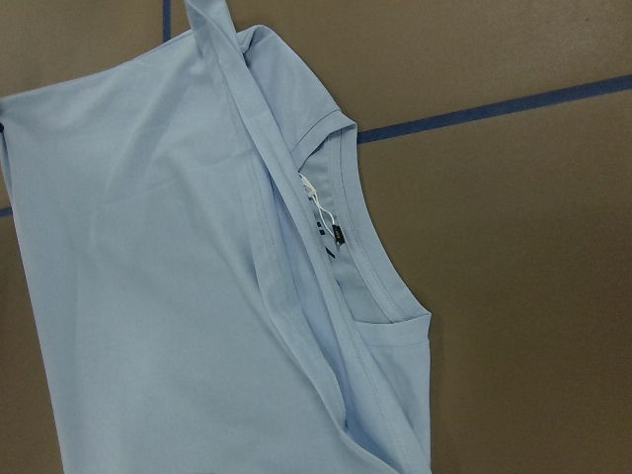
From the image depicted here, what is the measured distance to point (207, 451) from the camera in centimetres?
37.0

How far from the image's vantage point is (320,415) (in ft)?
1.103

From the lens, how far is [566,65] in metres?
0.316

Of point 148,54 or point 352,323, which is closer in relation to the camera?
point 352,323

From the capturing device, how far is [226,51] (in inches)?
16.25

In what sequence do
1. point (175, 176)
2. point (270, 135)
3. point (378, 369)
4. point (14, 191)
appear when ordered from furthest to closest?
1. point (14, 191)
2. point (175, 176)
3. point (270, 135)
4. point (378, 369)

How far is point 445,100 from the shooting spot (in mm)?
343

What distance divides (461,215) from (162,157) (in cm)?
27.3

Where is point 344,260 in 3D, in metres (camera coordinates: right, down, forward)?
(0.021, 0.019, 0.353)

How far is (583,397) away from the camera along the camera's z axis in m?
0.283

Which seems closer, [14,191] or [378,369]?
[378,369]

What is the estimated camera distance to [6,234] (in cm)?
50.9

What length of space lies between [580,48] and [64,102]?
484 mm

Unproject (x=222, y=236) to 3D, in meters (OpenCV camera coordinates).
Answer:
(-0.081, 0.001, 0.389)

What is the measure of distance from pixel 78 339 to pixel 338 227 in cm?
28.4

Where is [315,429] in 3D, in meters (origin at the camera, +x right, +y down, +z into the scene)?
(-0.001, 0.143, 0.336)

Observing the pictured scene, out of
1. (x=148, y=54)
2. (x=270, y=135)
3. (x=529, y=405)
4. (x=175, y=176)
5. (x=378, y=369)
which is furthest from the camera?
(x=148, y=54)

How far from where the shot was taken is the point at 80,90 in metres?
0.482

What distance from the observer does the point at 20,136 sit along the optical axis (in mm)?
504

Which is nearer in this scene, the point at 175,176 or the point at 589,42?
the point at 589,42

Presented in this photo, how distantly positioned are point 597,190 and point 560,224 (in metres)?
0.032

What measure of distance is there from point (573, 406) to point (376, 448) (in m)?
0.130

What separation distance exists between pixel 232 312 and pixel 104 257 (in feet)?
0.510
